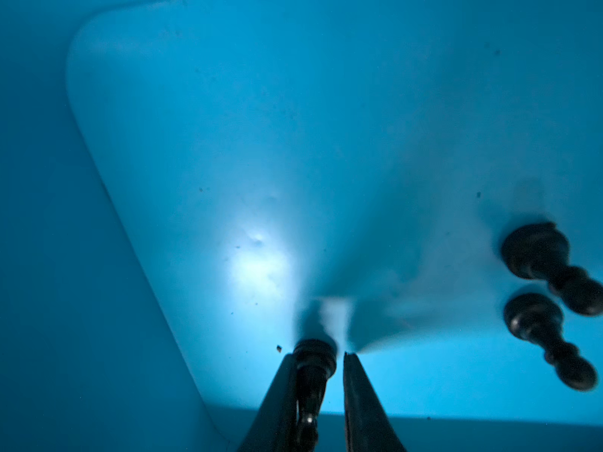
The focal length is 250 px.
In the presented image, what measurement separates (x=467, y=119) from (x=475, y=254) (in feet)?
0.126

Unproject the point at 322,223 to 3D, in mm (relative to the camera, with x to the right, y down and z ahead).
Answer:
(7, -1, 78)

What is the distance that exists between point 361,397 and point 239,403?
78mm

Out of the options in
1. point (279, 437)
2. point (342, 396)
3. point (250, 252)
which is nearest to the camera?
point (279, 437)

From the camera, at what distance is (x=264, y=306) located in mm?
96

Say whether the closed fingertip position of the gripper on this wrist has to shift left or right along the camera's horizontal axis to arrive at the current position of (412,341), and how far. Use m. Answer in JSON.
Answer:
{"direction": "right", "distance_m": 0.036}

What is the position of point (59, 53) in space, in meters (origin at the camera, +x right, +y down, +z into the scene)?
(-0.060, -0.040, 0.067)

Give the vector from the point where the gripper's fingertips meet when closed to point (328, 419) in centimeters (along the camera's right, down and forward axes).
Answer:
(0.8, 3.7, 2.6)

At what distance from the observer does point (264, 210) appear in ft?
0.260

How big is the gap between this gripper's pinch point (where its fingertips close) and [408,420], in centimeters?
5.7

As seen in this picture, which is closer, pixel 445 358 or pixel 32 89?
pixel 32 89

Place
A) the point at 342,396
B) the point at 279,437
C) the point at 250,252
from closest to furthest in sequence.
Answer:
the point at 279,437 → the point at 250,252 → the point at 342,396

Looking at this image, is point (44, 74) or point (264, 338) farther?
point (264, 338)

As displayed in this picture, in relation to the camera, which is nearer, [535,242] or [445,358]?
[535,242]

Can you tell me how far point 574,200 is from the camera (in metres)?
0.064

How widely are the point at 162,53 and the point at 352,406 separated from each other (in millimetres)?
99

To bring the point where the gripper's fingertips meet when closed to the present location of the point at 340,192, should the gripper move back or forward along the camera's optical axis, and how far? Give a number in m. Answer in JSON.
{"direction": "back", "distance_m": 0.022}

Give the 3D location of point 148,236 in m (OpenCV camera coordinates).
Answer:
(-0.051, 0.003, 0.090)

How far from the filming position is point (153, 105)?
0.071 meters

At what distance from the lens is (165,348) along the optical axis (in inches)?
4.15

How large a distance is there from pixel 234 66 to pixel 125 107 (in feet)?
0.109

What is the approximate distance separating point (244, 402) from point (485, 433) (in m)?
0.110

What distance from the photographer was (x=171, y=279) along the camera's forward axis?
0.097m

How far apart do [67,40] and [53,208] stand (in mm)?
39

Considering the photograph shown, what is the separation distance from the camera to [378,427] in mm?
61

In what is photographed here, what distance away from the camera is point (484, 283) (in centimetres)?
7.9

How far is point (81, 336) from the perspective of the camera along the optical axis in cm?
7.4
